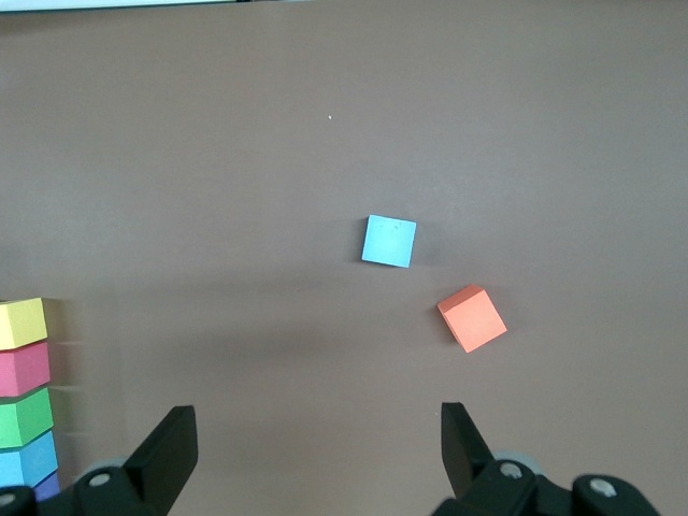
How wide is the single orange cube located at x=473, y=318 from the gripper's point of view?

0.062 meters

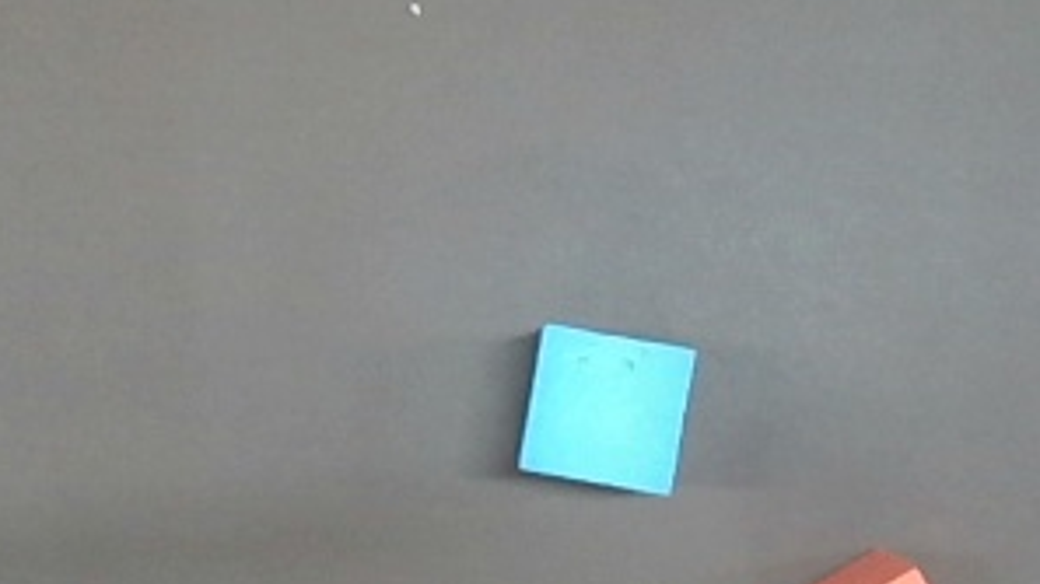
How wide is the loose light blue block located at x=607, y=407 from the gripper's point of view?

0.063 meters

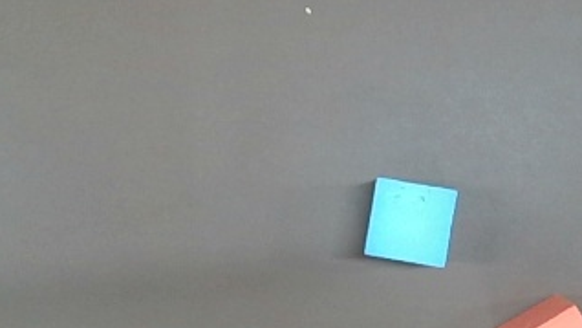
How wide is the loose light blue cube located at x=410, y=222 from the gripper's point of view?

0.063 meters

